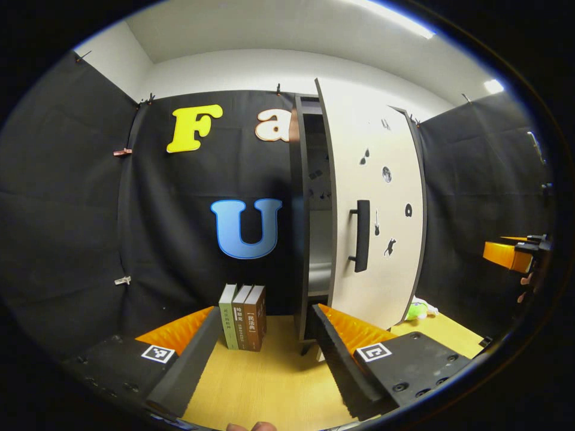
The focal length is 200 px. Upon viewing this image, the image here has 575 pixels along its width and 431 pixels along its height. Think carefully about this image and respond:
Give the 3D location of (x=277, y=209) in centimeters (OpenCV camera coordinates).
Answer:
(-4.6, -3.0, 90.1)

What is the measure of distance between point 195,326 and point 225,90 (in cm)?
119.5

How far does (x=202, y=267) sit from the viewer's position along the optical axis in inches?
31.97

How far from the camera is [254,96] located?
872 mm

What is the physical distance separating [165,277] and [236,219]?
1.620 feet

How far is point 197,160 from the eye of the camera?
2.651 ft

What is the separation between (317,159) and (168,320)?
3.934 feet

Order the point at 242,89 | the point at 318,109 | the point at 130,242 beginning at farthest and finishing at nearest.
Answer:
1. the point at 242,89
2. the point at 130,242
3. the point at 318,109

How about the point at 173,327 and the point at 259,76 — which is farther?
the point at 259,76

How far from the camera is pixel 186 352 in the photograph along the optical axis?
67 mm

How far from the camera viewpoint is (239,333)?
526 millimetres

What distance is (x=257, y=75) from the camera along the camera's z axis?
34.53 inches

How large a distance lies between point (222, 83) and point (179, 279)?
4.207 ft

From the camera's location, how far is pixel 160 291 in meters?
0.729

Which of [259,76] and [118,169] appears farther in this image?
[259,76]

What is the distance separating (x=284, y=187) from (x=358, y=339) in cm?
85.8

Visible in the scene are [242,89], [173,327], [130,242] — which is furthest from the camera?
[242,89]

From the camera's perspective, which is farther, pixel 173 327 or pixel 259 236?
pixel 259 236

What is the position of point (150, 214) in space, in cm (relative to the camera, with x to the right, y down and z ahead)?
(-63.3, -1.0, 72.2)

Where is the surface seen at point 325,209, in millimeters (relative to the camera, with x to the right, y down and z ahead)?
(163, -27, 806)

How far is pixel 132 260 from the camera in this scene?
2.205ft

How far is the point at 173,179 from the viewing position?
0.774 m

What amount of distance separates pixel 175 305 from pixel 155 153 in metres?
0.896
